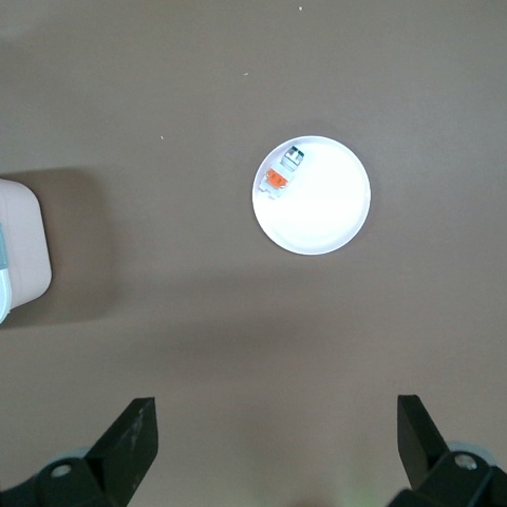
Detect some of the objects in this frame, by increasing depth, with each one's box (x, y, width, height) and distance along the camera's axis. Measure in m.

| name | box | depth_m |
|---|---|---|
| orange and clear connector | [259, 146, 45, 53] | 0.627 |
| white round plate | [252, 136, 119, 119] | 0.653 |

